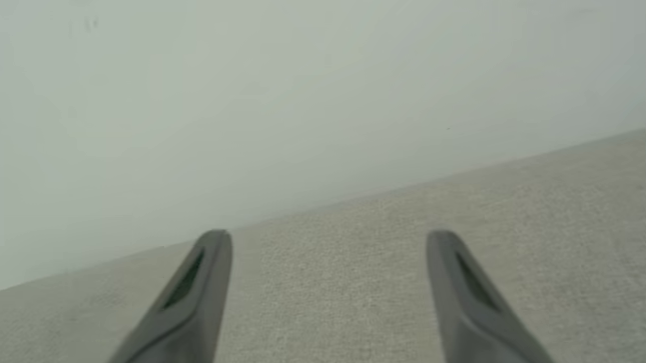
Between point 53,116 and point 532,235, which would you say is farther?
point 53,116

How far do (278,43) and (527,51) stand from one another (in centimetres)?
29.2

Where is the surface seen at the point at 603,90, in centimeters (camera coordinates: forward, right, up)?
(57.9, 32.8, 10.7)

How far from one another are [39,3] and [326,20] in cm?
37.0

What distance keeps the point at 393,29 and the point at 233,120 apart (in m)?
0.238

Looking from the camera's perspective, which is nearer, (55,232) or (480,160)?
(480,160)

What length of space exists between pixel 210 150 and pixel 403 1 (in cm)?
32.0

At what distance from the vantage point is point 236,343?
1.115 ft

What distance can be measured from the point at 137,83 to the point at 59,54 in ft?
0.364

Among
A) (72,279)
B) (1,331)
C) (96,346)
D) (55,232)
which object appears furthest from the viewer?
(55,232)

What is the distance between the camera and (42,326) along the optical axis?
1.565 feet

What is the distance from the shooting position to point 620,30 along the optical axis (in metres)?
0.548

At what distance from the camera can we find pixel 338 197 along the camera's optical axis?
0.699m

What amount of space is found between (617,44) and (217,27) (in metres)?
0.464

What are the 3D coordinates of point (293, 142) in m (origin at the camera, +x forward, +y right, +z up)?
(0.669, -0.040, 0.053)

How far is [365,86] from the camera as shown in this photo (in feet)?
2.033

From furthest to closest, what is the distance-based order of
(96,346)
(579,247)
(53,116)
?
(53,116)
(96,346)
(579,247)

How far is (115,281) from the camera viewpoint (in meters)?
0.514

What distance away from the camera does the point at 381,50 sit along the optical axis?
1.961 ft

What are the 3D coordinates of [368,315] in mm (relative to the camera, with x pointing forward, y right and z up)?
(319, 29, -88)

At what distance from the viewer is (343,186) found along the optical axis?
0.687m

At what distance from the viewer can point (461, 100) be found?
610 mm

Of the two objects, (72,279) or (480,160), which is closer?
(72,279)
